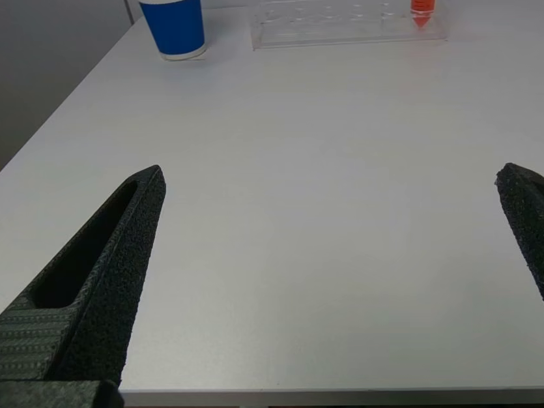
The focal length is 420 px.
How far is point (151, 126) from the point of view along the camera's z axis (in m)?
0.411

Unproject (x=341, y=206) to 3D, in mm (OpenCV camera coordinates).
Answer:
(50, 1, 297)

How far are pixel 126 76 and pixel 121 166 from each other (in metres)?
0.187

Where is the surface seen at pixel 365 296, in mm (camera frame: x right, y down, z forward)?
(54, 53, 241)

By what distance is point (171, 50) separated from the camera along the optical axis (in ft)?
1.691

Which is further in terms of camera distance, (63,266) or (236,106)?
(236,106)

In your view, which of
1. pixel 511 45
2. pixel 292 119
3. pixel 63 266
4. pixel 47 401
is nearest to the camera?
pixel 47 401

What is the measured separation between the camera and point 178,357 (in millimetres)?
231

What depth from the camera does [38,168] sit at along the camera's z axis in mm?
380

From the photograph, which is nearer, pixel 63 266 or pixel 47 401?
pixel 47 401

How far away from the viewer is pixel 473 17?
0.529 meters

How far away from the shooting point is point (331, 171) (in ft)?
1.074

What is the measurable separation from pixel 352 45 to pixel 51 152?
348 mm

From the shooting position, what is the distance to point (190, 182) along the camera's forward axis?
0.339 metres

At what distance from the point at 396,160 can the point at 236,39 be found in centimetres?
32.5

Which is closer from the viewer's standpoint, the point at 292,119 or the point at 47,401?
the point at 47,401

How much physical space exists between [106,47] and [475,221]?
0.743 metres

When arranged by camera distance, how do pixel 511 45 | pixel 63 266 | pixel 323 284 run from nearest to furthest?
pixel 63 266 → pixel 323 284 → pixel 511 45

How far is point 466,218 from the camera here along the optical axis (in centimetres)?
27.3

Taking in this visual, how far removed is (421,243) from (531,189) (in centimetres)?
17.1

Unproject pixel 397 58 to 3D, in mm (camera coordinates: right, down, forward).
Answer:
(142, -165, 462)

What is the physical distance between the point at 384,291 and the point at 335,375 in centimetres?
5.8

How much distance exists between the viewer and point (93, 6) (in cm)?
73.3
